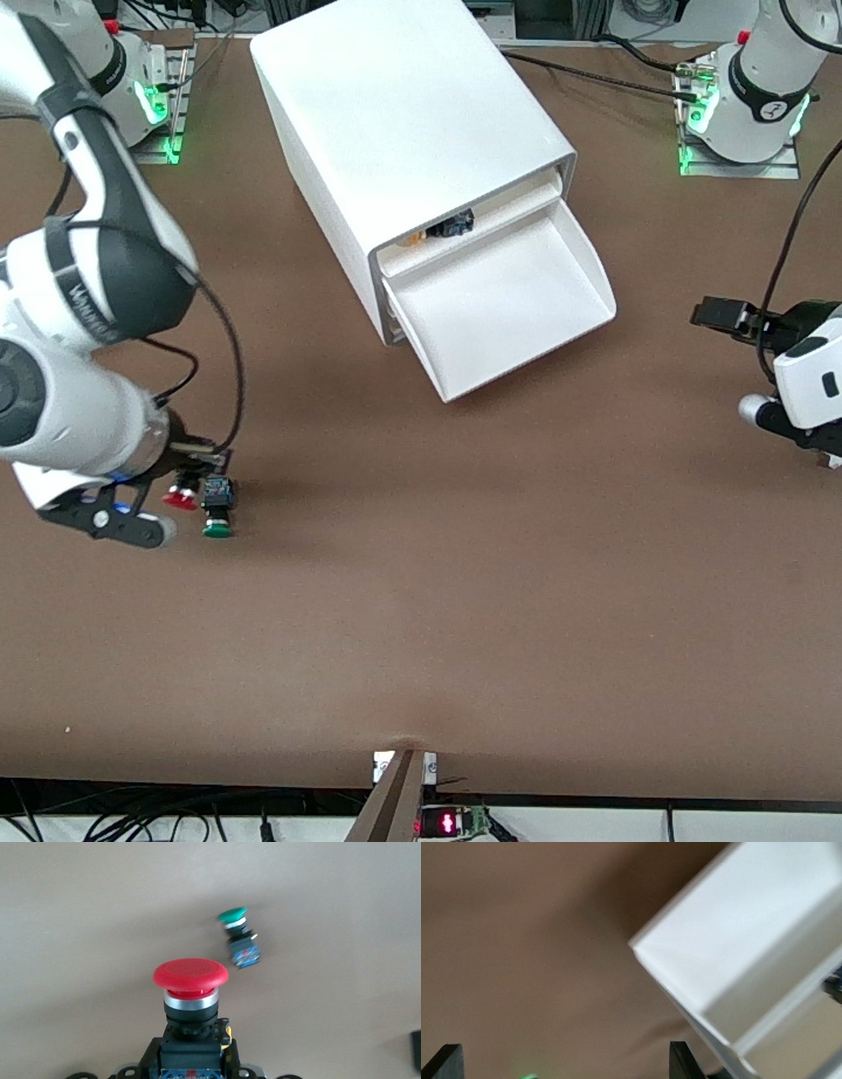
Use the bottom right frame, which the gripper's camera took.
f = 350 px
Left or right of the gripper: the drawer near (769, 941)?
right
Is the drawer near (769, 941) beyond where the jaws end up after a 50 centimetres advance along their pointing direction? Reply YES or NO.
NO
